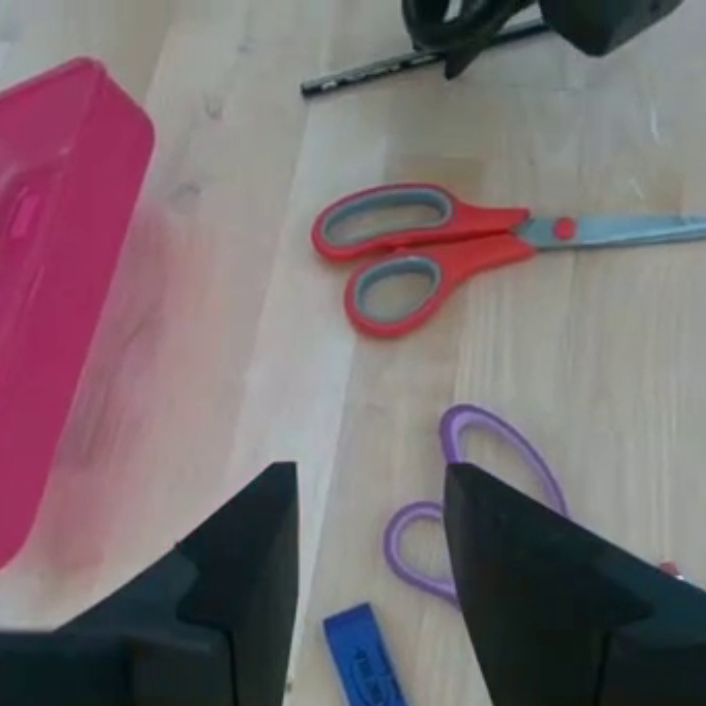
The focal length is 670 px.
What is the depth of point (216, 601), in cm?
6.4
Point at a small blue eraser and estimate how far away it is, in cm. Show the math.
Pixel: (365, 671)
Opposite edges: (341, 685), (392, 666)
Span in pixels = √((392 - 341)² + (685 - 666)²) = 54 px
Actual span ≈ 2.1 cm
Distance from the camera = focal length · actual span / span in pixels = 670 · 2.1 / 54 = 26.1 cm
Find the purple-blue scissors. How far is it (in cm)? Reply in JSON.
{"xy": [462, 417], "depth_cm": 28.4}
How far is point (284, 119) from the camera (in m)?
0.355
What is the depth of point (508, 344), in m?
0.299
